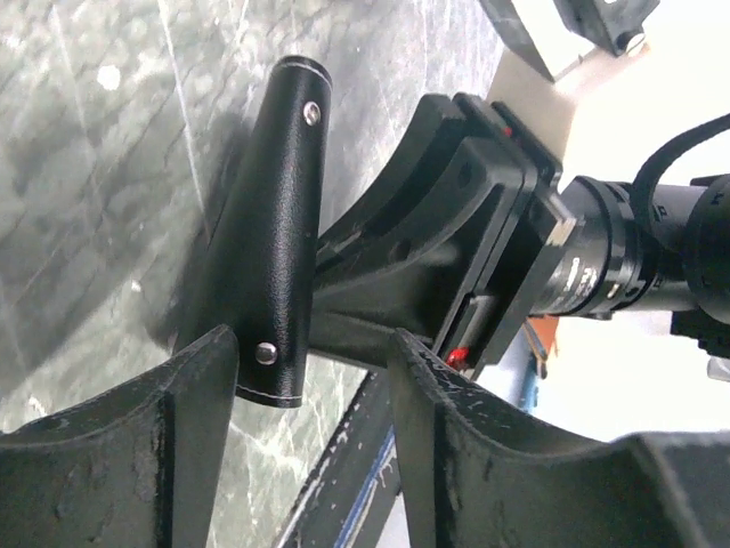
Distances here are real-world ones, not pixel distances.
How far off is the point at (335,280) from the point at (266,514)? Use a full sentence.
In the real scene, the point at (266,514) and the point at (335,280) are separated by 141 mm, point to point.
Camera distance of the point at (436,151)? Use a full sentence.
Looking through the camera, the point at (436,151) is about 180 mm away.
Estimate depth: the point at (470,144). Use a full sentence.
The camera depth at the point at (470,144) is 157 mm.
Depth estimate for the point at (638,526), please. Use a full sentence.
By my estimate, the point at (638,526) is 38 mm from the camera.
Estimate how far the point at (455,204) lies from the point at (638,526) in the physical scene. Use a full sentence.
The actual distance between the point at (638,526) and the point at (455,204) is close to 127 mm.
